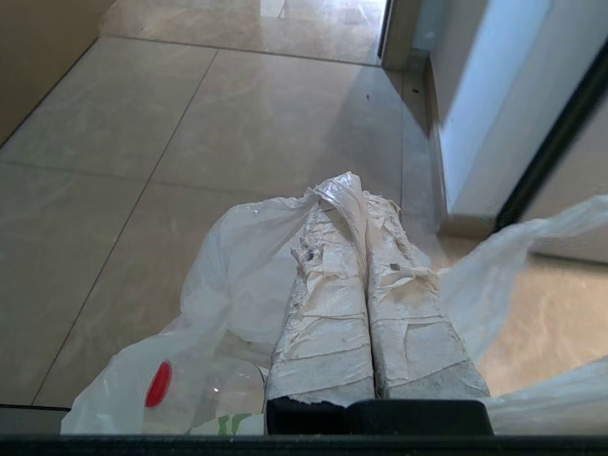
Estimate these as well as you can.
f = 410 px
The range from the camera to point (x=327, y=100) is 47.9 in.
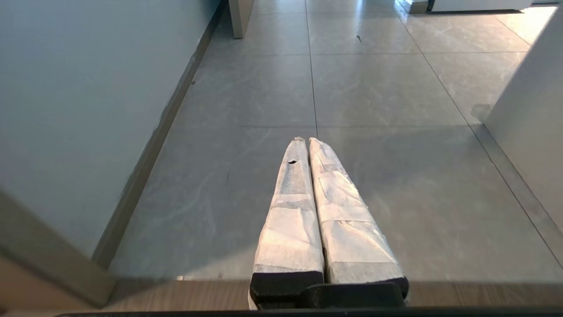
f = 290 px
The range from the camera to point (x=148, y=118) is 39.3 in.
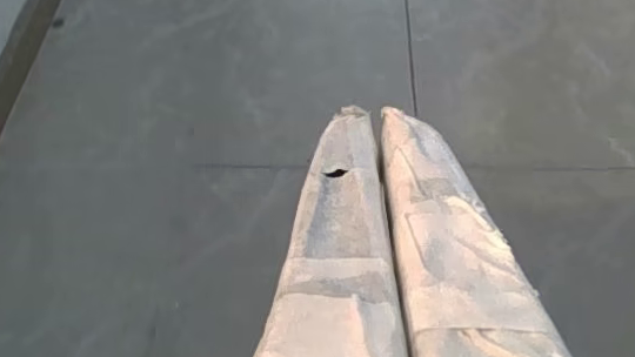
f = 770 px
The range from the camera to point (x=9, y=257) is 37.1 in.
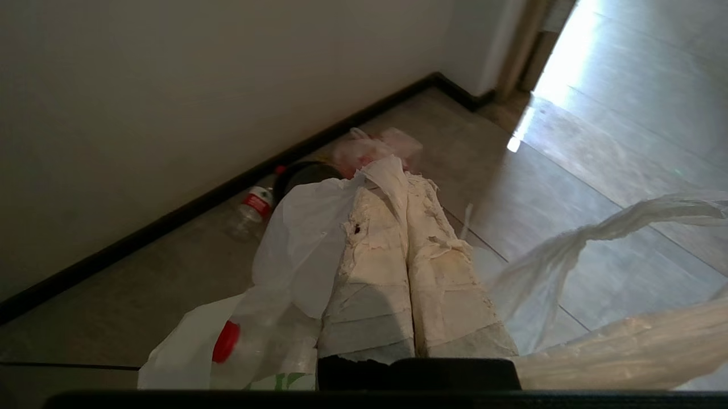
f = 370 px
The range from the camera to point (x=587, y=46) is 57.4 in.
